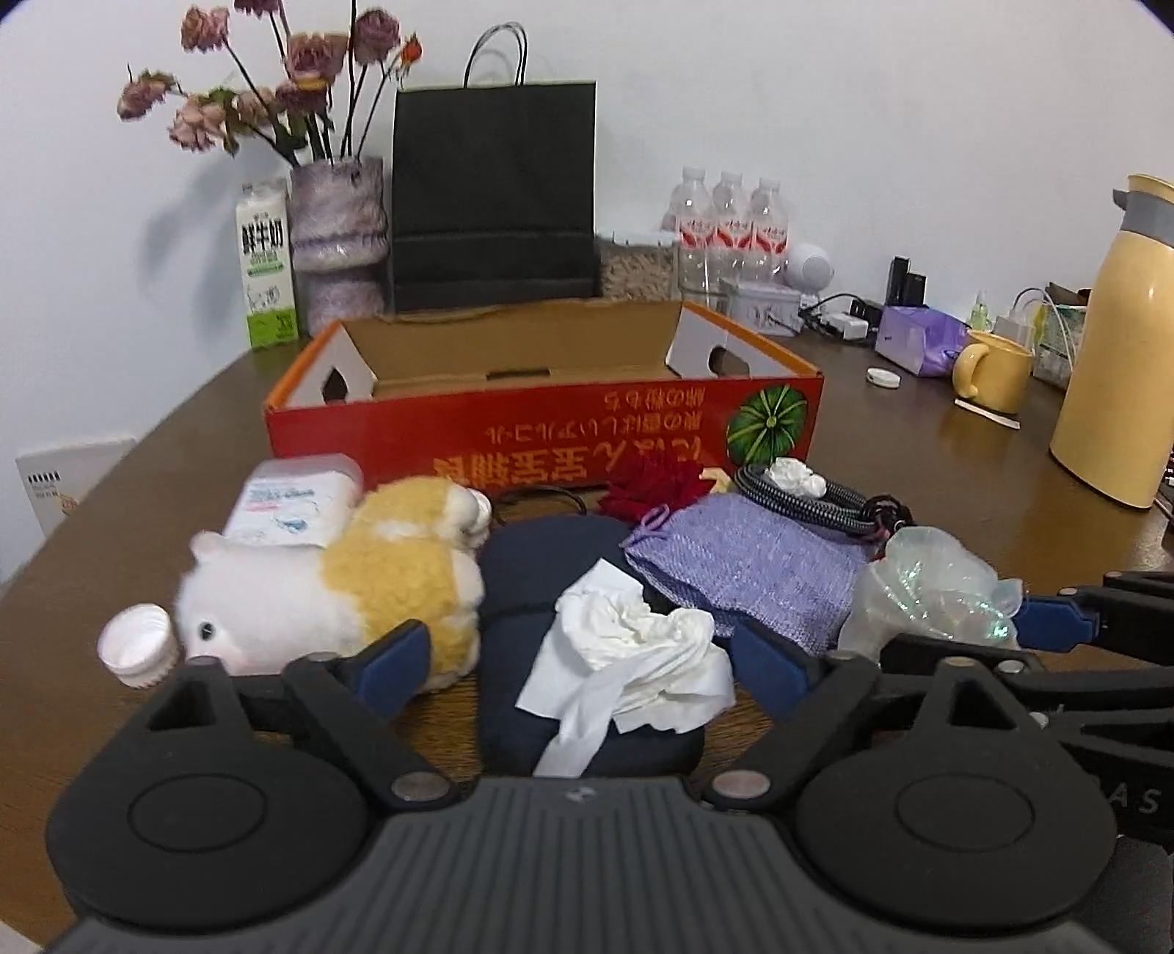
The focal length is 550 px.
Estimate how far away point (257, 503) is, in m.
0.234
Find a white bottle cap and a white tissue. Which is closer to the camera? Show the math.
White bottle cap: at (136, 643), depth: about 18.0 cm
White tissue: at (629, 664), depth: about 14.0 cm
Compare the depths: 14.0 < 18.0
Closer: white tissue
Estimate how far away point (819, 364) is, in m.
0.615
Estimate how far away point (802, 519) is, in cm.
27.4
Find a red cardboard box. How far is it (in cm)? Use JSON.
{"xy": [511, 395], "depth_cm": 28.4}
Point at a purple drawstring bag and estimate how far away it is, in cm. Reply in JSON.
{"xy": [723, 555], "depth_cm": 23.1}
